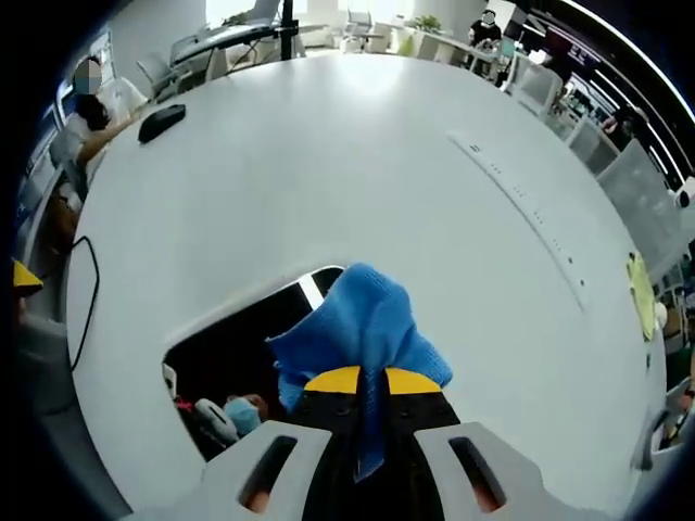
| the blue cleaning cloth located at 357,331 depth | 0.112 meters |
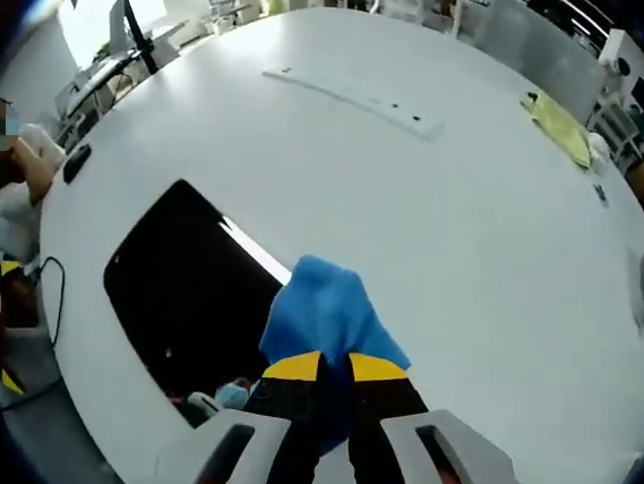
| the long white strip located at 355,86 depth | 0.295 meters |
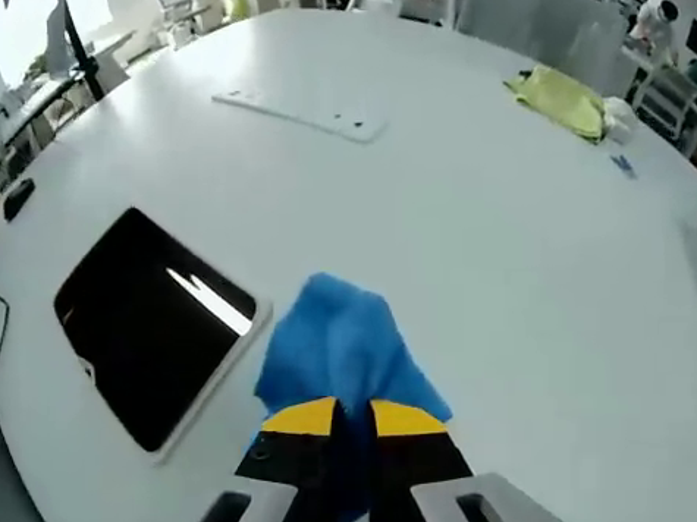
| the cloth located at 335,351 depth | 0.114 meters |
